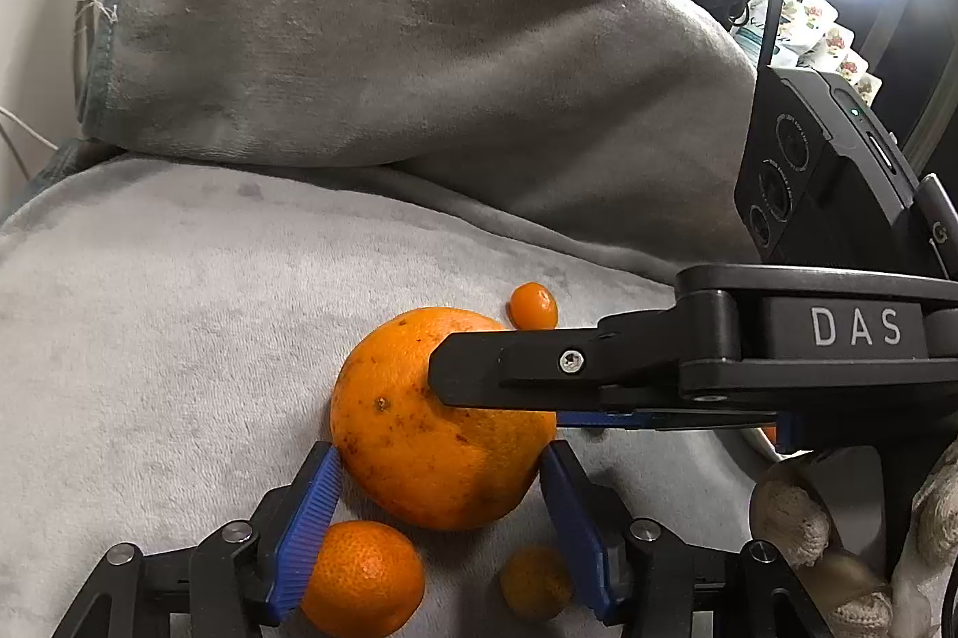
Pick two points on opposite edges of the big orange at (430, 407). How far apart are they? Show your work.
Real size ≈ 6.7 cm
Opposite edges: (381, 326), (497, 518)
Size in the image = √((497 - 381)² + (518 - 326)²) = 224 px
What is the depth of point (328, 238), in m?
0.202
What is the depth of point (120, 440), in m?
0.107
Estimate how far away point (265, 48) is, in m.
0.168
